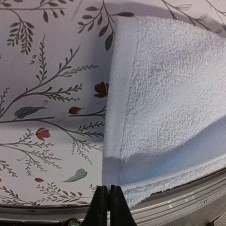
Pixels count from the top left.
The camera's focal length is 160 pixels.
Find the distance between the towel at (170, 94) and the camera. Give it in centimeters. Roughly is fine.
12 cm
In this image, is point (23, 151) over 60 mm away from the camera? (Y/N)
Y
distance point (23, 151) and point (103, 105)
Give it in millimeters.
79 mm
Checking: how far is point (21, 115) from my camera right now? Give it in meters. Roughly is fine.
0.10 m
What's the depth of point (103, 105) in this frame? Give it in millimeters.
121 mm
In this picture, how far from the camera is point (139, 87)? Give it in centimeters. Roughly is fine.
11 cm
